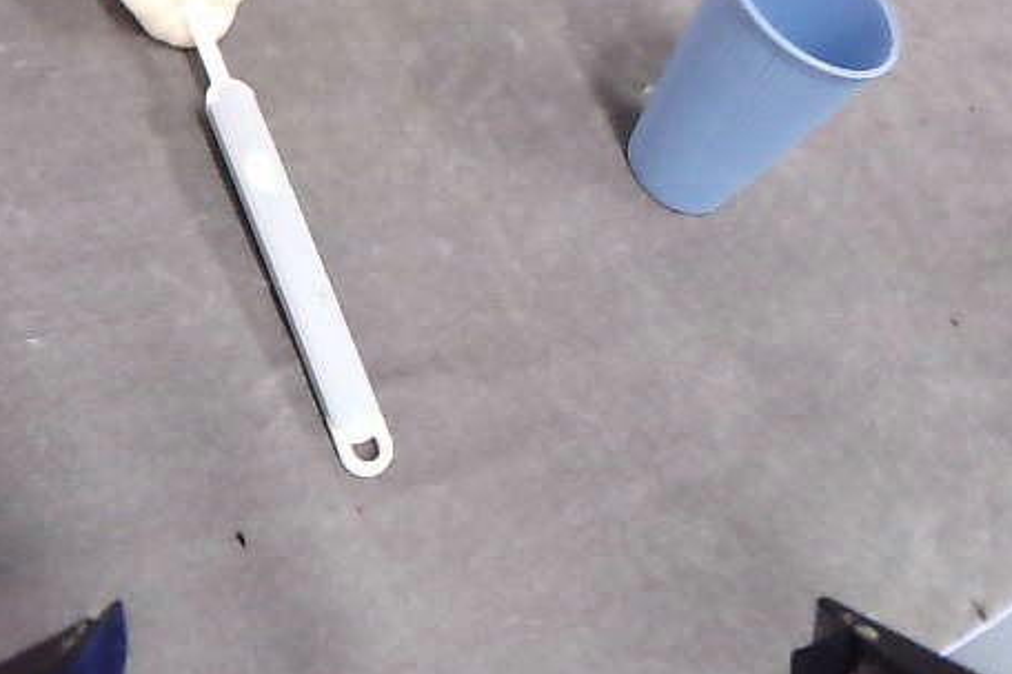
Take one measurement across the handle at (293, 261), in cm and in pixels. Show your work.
Real size ≈ 17.0 cm
Edges: (221, 75), (376, 476)
Apparent size = √((376 − 221)² + (476 − 75)²) = 430 px
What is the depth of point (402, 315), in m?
0.398
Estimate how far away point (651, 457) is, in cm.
41.1
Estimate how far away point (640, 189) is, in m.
0.484
